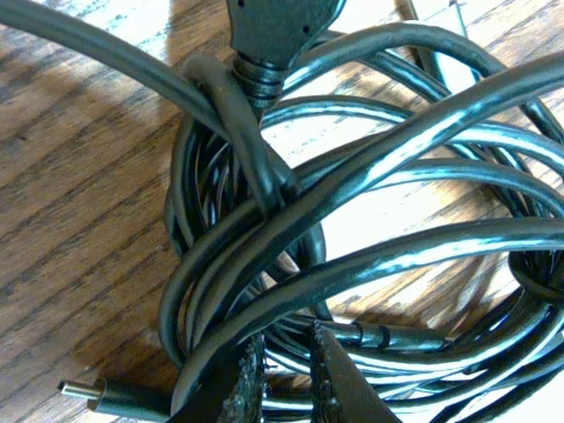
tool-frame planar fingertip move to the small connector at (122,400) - 3.8 cm to the left; 0.6 cm down
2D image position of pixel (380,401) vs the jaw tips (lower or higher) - lower
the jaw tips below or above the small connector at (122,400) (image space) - above
